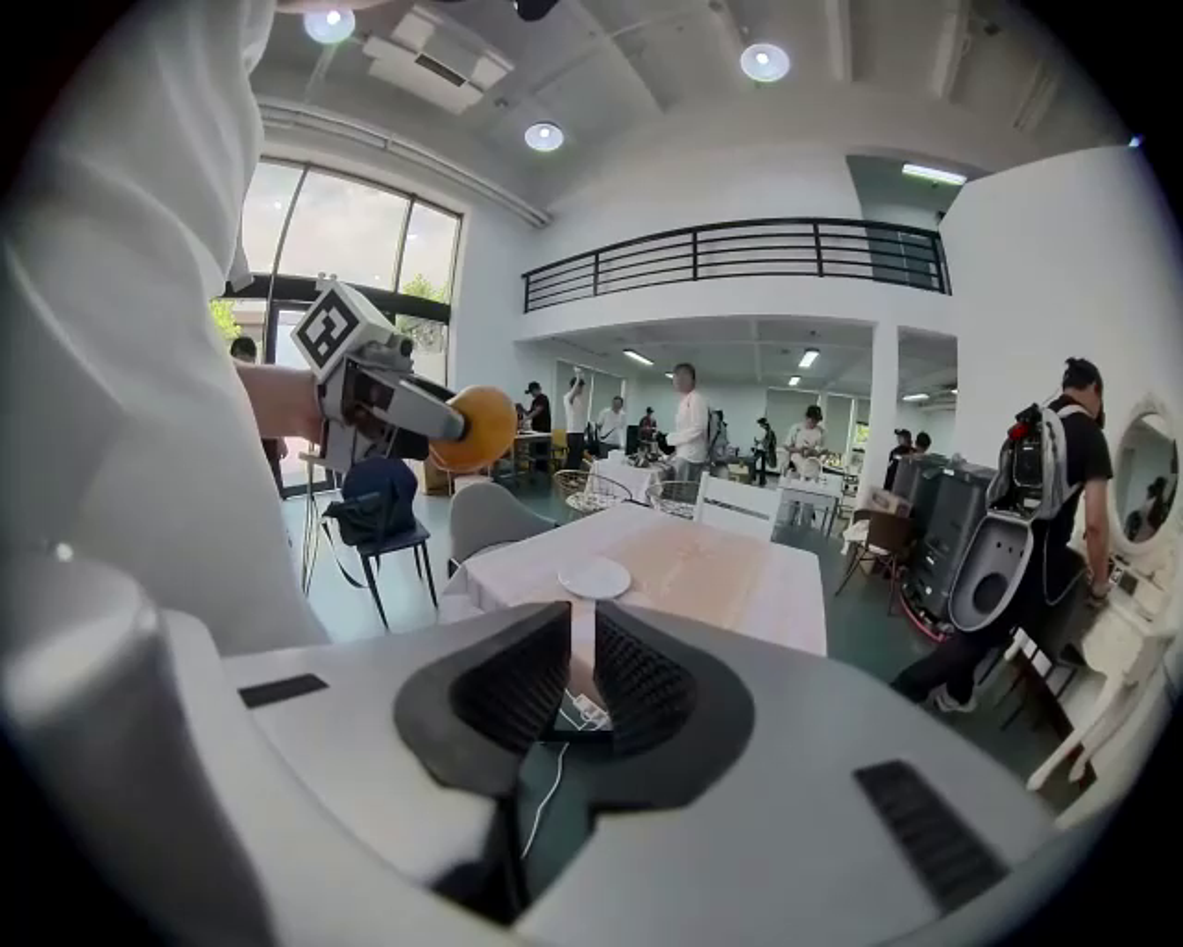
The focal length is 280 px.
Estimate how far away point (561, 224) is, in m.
3.89
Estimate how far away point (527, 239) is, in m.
4.21
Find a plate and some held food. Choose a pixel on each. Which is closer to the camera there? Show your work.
Plate: pixel (597, 578), depth ≈ 55.8 cm
Held food: pixel (477, 428), depth ≈ 22.2 cm
Compare the depths: 22.2 < 55.8
Answer: held food
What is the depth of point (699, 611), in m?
0.47
